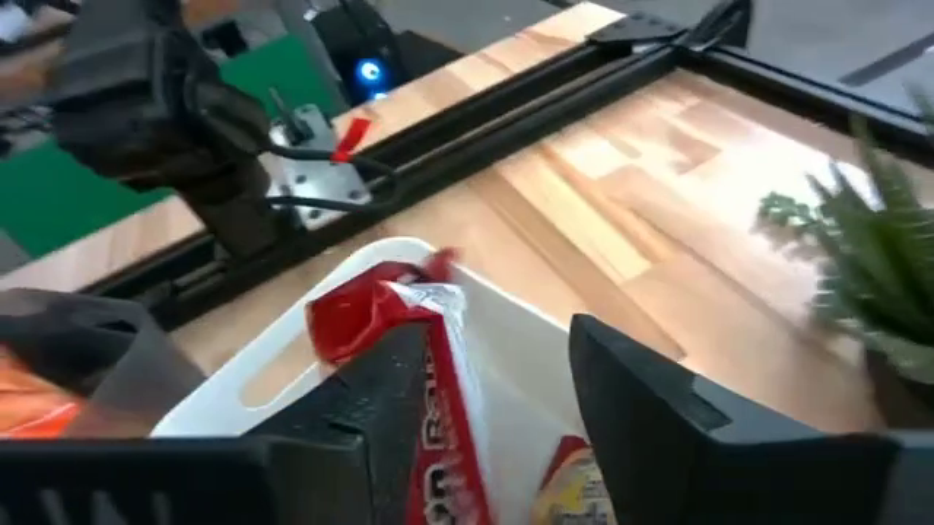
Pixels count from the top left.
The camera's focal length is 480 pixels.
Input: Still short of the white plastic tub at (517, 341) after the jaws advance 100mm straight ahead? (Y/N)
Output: N
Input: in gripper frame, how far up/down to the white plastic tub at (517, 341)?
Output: 41mm down
